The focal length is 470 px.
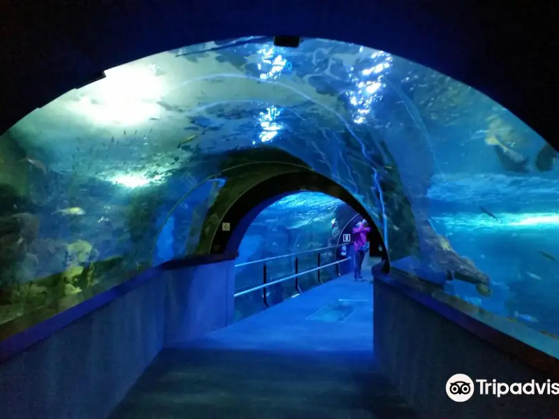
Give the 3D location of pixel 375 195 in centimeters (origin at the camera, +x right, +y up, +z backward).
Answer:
(124, 18, -601)

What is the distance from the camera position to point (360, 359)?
5.29 meters

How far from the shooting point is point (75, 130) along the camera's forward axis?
3952 millimetres

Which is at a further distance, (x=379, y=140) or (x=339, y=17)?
(x=379, y=140)

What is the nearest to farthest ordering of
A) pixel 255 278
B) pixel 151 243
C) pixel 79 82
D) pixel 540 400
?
pixel 540 400 → pixel 79 82 → pixel 151 243 → pixel 255 278

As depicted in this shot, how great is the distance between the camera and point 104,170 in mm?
4987

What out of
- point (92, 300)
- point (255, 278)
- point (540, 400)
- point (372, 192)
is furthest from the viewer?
point (255, 278)

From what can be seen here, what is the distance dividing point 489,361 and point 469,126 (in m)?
1.83

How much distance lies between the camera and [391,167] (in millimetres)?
4907

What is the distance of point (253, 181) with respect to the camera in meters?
8.31

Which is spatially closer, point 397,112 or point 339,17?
point 339,17

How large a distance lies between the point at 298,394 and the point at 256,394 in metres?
0.36

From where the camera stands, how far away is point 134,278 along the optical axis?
4.76 m

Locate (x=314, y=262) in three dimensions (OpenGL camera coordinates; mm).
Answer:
(1506, -2295, -20240)

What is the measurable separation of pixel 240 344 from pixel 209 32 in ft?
15.2

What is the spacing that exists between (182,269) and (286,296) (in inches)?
517

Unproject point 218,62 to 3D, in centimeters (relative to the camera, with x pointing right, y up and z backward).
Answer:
(-45, 109, -346)

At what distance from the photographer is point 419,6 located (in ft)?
6.22

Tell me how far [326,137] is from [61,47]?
3.79m

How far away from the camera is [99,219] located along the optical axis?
18.5 feet

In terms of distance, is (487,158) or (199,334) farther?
(199,334)

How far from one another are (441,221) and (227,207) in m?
4.50

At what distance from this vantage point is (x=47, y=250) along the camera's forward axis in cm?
475
